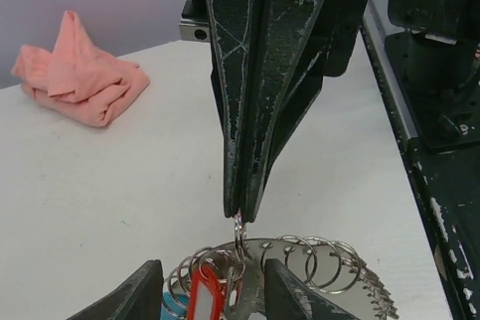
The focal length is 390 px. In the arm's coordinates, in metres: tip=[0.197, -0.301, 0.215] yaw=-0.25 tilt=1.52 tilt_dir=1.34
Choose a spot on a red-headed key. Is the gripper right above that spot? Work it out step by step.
Red-headed key: at (206, 297)
Going straight down, the gripper lands at: (217, 275)
Error right in the image ~ -0.006 m
Error up in the image ~ -0.008 m
Image right, in the arm's axes = (cos(yaw), sin(yaw)) = (cos(-0.25), sin(-0.25)) = (0.969, -0.247)
Image up, in the arm's axes = (-sin(yaw), cos(yaw)) = (0.247, 0.969)
Move = error right * image right + error up * image up = -0.006 * (0.969, -0.247) + (-0.008) * (0.247, 0.969) = (-0.008, -0.006) m
New position = tip + move = (0.197, -0.301) + (-0.008, -0.006) = (0.189, -0.307) m
Length of the move = sqrt((-0.008)**2 + (-0.006)**2) = 0.010 m
Lined up (within 0.02 m)? 0.010 < 0.02, so yes
